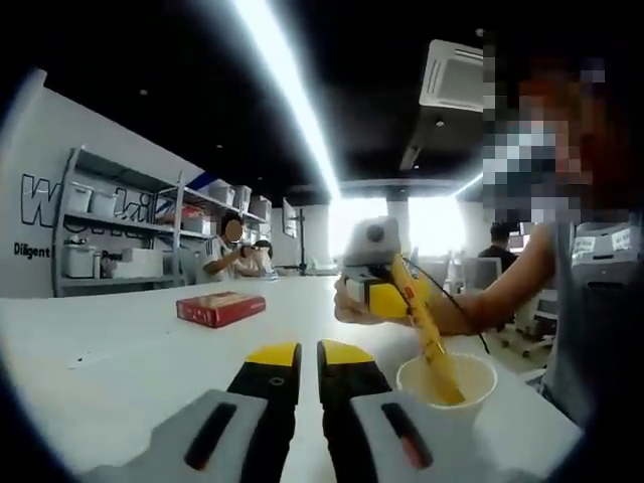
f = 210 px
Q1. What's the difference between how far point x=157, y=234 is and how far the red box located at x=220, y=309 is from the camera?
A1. 1.80 m

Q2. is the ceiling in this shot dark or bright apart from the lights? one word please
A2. dark

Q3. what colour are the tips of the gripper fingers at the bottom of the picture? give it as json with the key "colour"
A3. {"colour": "yellow"}

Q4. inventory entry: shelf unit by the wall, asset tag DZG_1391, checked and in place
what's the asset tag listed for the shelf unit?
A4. it's DZG_1391

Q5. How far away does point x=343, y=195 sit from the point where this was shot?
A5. 5.19 m

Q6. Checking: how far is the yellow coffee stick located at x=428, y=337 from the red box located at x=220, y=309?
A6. 0.47 m

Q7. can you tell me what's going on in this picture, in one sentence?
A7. a wide-angle view over a white table in an office-like room, where someone holds a handheld gripper device by a yellow packet in a white cup, with a red box on the table and other people in the background.

